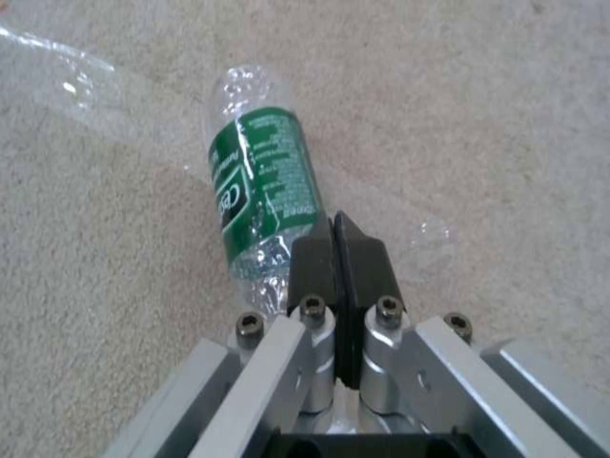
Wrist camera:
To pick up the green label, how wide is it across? 5.5cm.
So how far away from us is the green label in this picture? 16.4cm.
